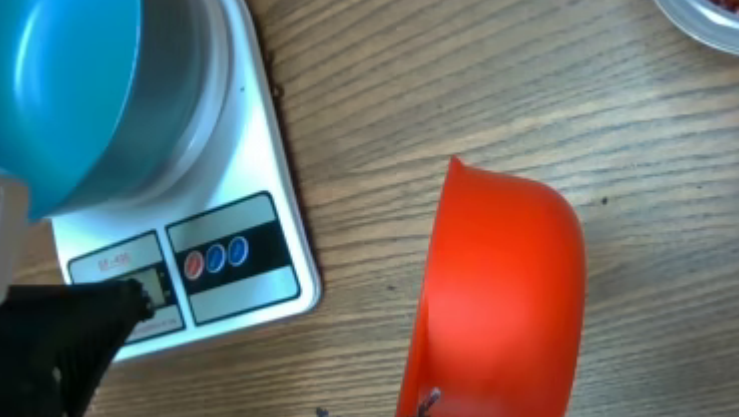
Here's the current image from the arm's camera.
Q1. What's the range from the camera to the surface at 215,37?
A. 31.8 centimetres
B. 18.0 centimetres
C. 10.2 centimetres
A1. A

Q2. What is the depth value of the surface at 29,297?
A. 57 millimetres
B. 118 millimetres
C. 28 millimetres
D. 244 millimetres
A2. D

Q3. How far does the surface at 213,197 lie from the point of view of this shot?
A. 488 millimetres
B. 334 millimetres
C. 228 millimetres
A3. B

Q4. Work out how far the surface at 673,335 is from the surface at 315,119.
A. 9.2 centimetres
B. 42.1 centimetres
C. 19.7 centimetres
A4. C

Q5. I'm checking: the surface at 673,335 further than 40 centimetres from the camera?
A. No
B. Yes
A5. A

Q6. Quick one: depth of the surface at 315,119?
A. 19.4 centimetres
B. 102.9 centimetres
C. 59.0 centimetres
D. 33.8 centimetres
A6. D

